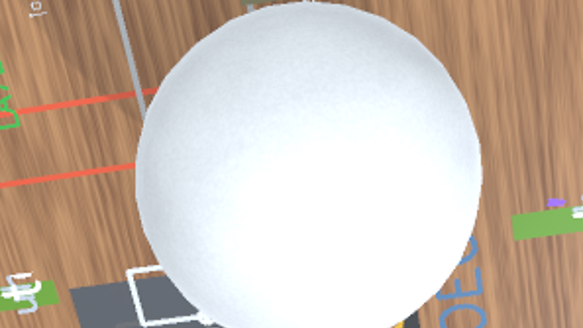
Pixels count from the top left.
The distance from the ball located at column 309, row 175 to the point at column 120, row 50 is 9.1 cm.
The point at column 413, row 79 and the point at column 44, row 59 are 10.9 cm apart.
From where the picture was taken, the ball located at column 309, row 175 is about 12.9 cm away.
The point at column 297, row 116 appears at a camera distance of 13.1 cm.
